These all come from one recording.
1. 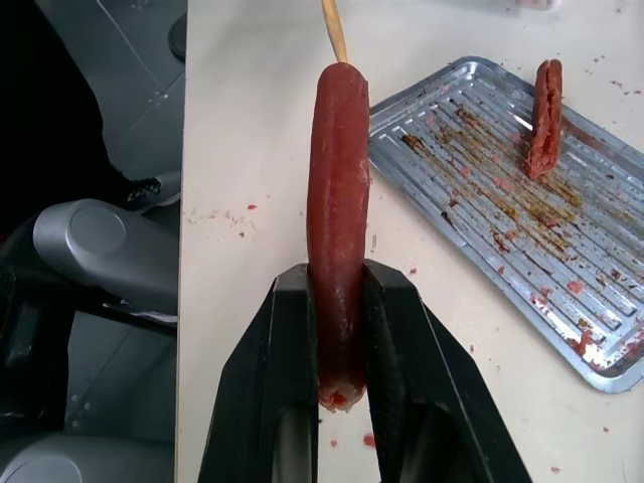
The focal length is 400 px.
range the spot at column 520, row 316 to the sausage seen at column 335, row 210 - 6.9 inches.
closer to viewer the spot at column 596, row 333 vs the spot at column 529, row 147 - The spot at column 596, row 333.
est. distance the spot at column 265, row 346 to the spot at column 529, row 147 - 10.6 inches.
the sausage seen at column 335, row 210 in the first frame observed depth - 3.5 inches.
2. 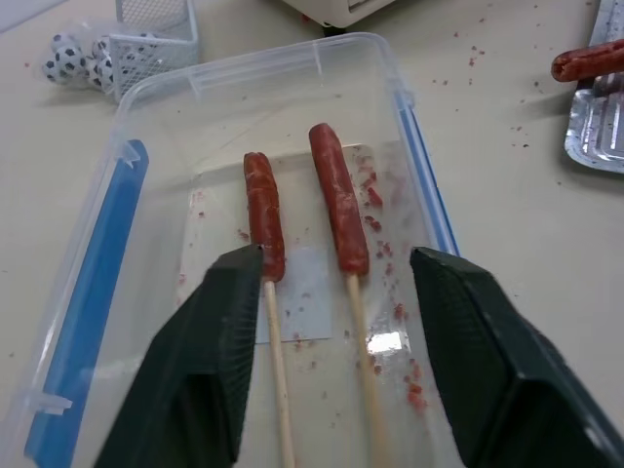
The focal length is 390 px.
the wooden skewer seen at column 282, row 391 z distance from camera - 6.1 inches.
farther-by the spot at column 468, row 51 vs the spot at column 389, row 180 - 1.9 inches.
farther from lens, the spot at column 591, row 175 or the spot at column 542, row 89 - The spot at column 542, row 89.
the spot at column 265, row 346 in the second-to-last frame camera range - 2.6 inches.
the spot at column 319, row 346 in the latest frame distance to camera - 6.5 inches.
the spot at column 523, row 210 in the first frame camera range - 9.7 inches.
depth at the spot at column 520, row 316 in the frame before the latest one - 8.6 inches.
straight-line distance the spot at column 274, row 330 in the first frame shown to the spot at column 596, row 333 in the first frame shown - 8.4 inches.
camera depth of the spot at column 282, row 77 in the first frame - 12.9 inches.
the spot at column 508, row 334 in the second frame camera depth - 2.4 inches.
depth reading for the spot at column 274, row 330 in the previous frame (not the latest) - 2.7 inches.
